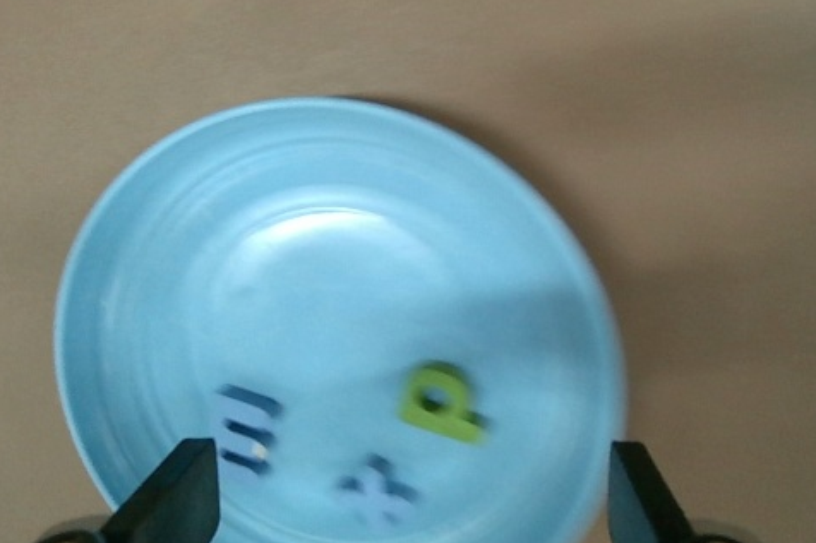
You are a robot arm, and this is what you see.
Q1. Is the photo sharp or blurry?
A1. Somewhat blurry

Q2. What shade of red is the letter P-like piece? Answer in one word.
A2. Green

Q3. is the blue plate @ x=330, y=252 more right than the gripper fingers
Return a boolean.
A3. false

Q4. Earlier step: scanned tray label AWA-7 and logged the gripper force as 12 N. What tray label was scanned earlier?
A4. The tray label scanned earlier was AWA-7.

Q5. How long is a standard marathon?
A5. About 42.2 kilometres

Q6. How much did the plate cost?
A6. I can't tell the plate's price from a photo.

